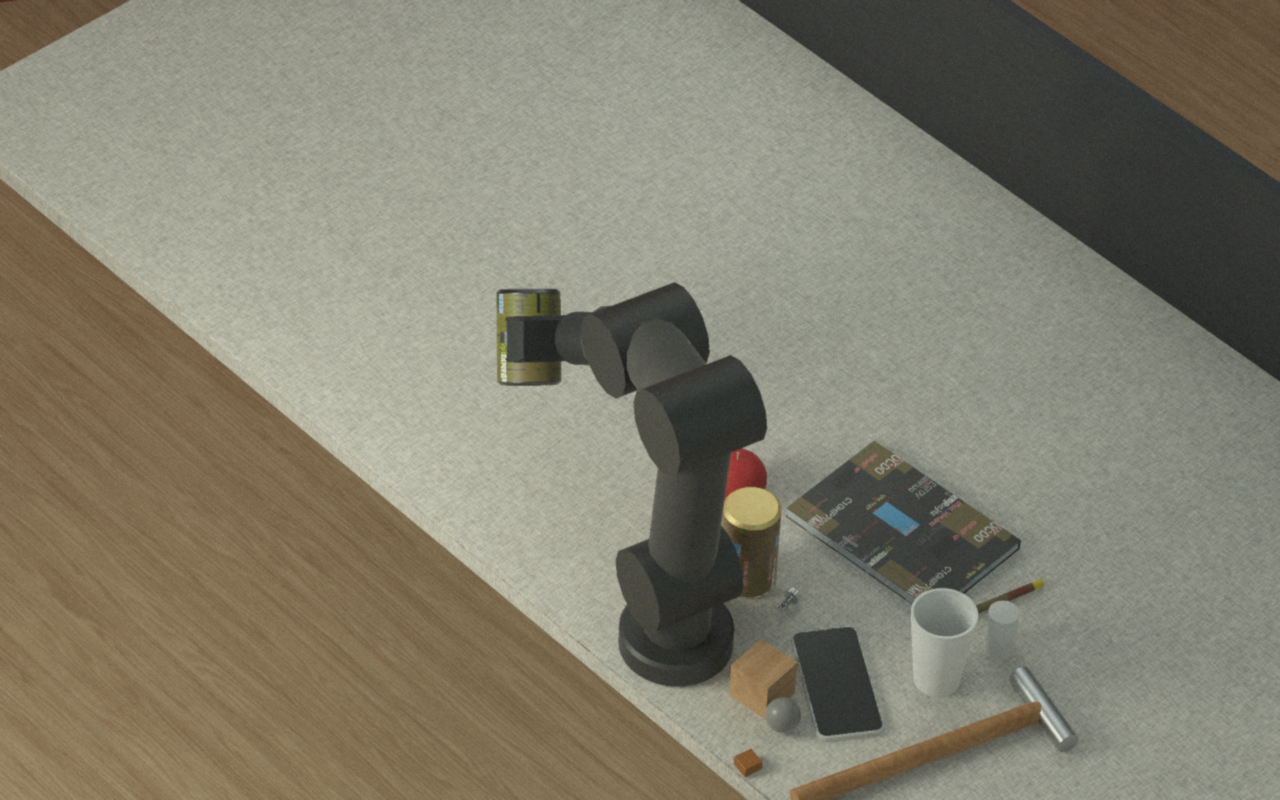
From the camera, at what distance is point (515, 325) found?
5.02 meters

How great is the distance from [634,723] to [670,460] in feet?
4.86

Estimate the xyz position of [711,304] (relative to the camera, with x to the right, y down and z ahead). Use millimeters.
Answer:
(87, -116, 5449)

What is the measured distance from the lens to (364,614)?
247.83 inches

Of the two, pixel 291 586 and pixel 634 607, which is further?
pixel 291 586

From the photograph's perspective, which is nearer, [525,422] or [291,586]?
[525,422]

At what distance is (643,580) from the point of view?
16.169 feet

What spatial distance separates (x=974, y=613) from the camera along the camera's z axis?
16.278 feet

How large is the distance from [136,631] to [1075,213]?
1.54m

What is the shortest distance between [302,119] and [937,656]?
121.4 centimetres

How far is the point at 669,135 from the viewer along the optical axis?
18.574ft

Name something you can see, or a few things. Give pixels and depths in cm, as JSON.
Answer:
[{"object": "book", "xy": [902, 526], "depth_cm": 517.9}, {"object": "bolt", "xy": [789, 598], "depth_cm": 509.8}]

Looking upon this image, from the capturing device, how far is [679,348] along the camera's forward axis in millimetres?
4834

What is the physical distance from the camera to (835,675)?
197.83 inches

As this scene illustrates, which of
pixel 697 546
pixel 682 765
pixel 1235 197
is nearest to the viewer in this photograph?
pixel 697 546

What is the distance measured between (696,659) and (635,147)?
888 mm

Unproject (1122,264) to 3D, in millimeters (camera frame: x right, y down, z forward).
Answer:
(593, -166, 5505)

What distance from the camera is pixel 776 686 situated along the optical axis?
4966 millimetres
